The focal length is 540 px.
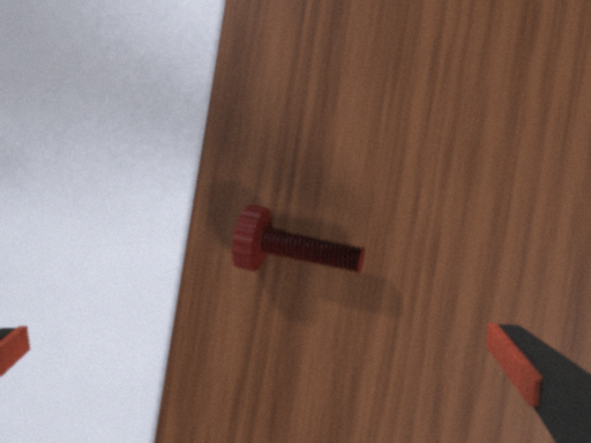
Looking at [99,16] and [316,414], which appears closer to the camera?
[316,414]

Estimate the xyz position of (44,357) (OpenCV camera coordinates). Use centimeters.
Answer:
(-8.7, 4.7, 18.7)

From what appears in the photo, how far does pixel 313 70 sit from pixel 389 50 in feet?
0.078

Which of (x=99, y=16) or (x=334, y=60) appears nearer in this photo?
(x=334, y=60)

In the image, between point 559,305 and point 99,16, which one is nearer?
point 559,305

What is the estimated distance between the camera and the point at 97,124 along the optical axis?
0.612 ft

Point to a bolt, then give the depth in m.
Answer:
(266, 240), 0.155 m

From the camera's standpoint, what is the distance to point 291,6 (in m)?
0.170

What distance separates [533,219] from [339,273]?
0.187ft

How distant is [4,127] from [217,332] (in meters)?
0.109

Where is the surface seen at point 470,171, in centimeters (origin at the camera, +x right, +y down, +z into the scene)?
(5.0, -1.4, 15.5)

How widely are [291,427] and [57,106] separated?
13.5 cm

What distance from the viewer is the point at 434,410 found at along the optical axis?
15.5 centimetres

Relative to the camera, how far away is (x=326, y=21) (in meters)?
0.167

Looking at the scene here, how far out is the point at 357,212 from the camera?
0.162 metres

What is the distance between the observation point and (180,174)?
0.178 metres

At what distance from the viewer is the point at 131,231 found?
182 mm

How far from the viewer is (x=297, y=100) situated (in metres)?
0.168
